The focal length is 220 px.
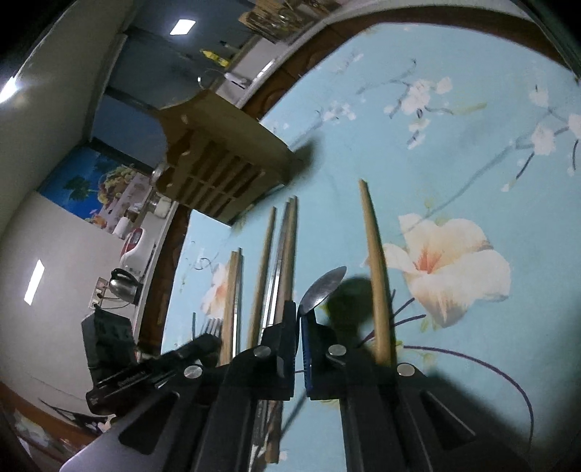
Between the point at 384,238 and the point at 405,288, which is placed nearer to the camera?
the point at 405,288

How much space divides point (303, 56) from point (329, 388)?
127.8 centimetres

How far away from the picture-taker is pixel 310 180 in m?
0.207

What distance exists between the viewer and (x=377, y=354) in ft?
0.310

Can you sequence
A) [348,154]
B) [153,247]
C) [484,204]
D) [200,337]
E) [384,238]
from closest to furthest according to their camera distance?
[484,204]
[384,238]
[348,154]
[200,337]
[153,247]

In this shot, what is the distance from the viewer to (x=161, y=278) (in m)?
1.078

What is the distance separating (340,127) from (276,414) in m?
0.259

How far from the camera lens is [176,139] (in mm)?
257

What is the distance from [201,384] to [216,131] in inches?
8.46

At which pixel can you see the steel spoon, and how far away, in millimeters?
(322,286), 112 millimeters

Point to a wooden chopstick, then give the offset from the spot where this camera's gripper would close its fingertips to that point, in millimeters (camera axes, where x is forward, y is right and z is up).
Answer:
[374,272], offset (-13, 42, 24)

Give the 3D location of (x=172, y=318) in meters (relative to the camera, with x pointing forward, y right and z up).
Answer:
(0.428, -0.274, -0.155)

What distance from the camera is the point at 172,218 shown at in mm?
1287

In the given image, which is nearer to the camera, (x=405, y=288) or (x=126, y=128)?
(x=405, y=288)

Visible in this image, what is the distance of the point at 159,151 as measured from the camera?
186.6 centimetres

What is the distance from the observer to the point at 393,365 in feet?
0.287

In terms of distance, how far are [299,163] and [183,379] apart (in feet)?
0.762

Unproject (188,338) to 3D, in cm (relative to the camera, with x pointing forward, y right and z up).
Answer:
(30.4, -16.8, -14.1)

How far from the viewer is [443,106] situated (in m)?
0.110
